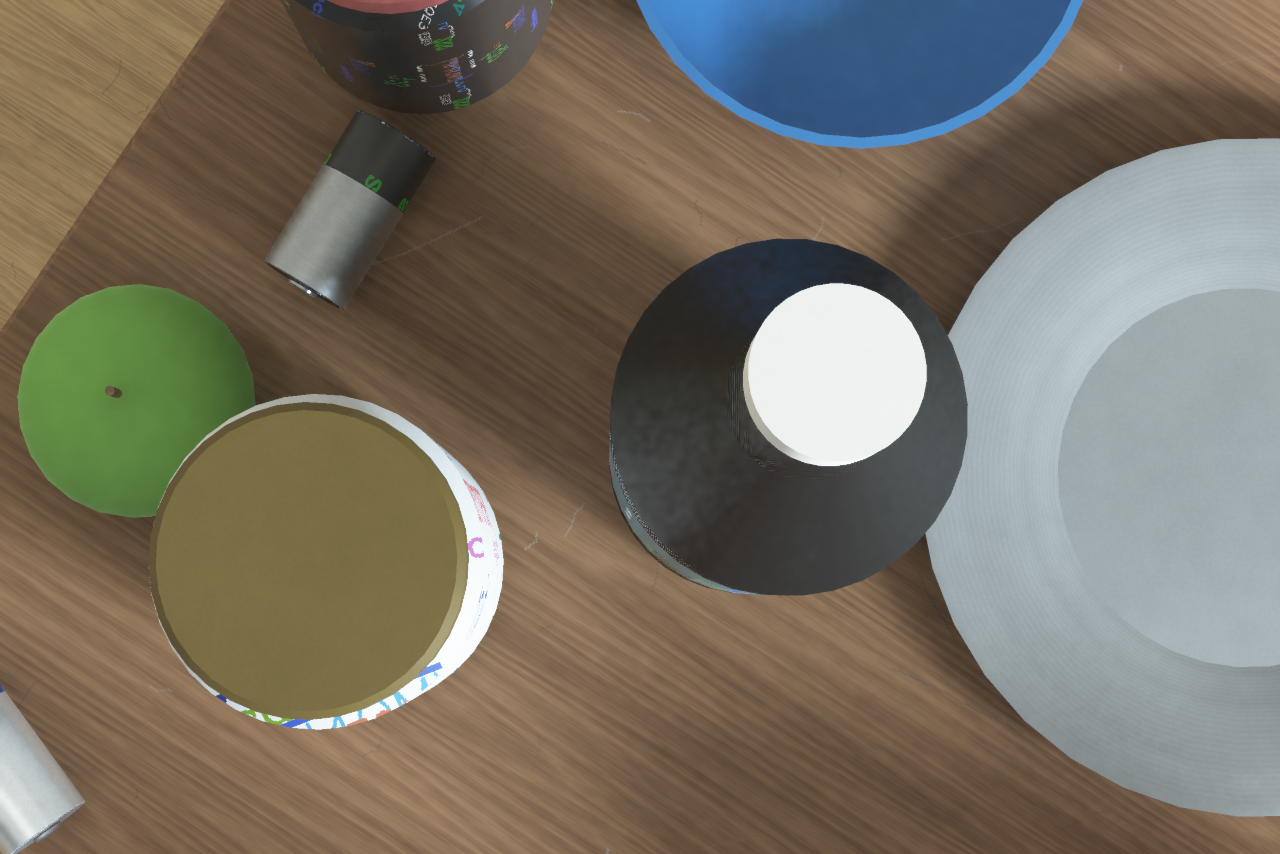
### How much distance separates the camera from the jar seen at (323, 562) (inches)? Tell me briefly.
23.3 inches, roughly.

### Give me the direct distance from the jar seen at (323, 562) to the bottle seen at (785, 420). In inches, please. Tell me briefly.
Estimated: 7.4 inches.

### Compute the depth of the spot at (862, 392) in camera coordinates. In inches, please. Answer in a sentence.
It's about 17.1 inches away.

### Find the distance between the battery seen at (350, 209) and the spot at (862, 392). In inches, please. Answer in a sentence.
My estimate is 12.0 inches.

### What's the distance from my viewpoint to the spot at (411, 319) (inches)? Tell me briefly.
Depth: 29.0 inches.

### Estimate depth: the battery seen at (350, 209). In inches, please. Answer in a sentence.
The battery seen at (350, 209) sits about 28.1 inches away.

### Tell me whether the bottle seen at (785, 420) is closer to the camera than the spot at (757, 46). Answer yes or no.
yes

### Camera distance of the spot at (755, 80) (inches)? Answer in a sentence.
Its depth is about 28.6 inches.

